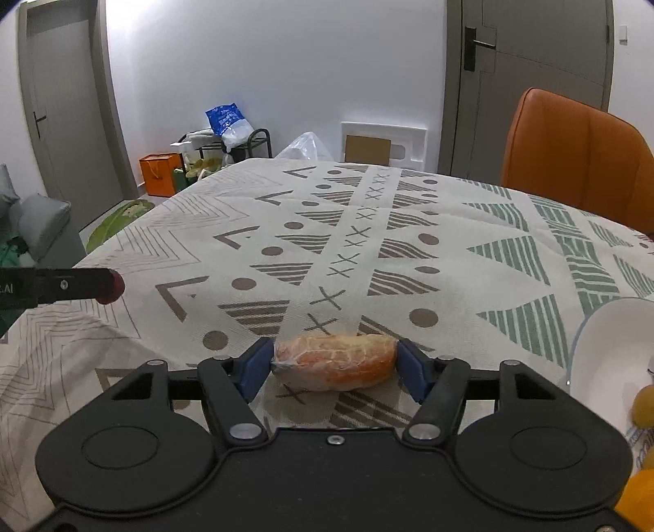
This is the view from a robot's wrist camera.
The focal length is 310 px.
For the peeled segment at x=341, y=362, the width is 2.4 centimeters.
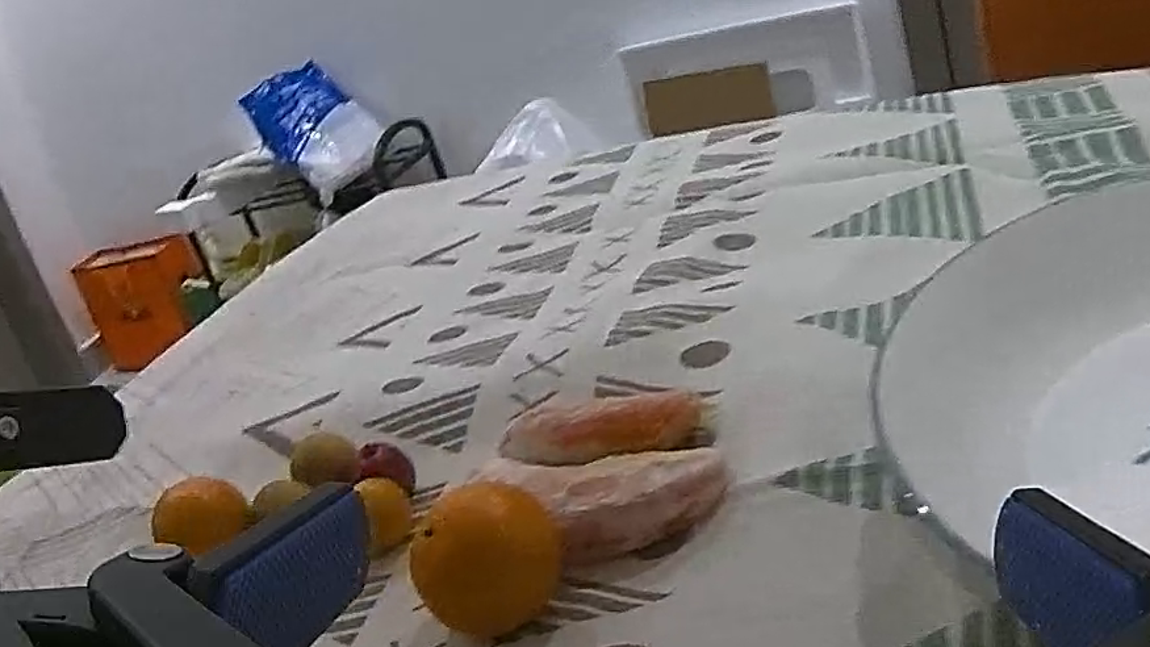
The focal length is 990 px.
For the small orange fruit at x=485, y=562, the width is 3.9 centimeters.
